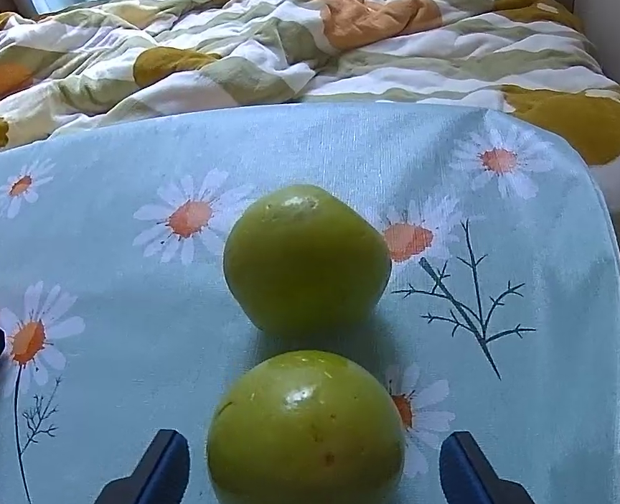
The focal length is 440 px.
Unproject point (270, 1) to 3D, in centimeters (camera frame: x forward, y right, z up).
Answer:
(82.1, -8.2, 53.5)

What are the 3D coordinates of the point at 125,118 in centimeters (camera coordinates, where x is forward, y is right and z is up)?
(47.3, -21.4, 16.5)

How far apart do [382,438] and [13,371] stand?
16.9cm

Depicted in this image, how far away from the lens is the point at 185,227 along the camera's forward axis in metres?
0.200

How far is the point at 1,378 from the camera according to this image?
162mm

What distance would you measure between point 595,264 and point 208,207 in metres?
0.168

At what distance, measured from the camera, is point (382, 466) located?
0.297 ft

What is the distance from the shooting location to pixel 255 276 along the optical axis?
0.436ft

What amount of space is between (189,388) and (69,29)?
0.952m

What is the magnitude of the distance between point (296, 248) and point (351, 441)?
5.8 cm

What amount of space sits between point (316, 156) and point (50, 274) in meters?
0.146

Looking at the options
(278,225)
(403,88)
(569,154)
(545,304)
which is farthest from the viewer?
(403,88)

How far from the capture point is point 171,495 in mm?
87

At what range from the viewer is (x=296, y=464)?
86mm

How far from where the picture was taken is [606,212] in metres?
0.149

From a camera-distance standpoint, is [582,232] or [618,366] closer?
[618,366]

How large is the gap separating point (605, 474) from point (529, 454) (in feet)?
0.134

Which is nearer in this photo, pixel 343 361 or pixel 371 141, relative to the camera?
pixel 343 361

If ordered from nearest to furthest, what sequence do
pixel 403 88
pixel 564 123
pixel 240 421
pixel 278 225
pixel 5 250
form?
pixel 240 421 < pixel 278 225 < pixel 5 250 < pixel 564 123 < pixel 403 88

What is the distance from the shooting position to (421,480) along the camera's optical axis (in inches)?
4.76

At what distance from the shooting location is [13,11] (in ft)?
3.648

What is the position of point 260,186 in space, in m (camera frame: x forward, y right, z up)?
(0.210, -0.023, 0.032)
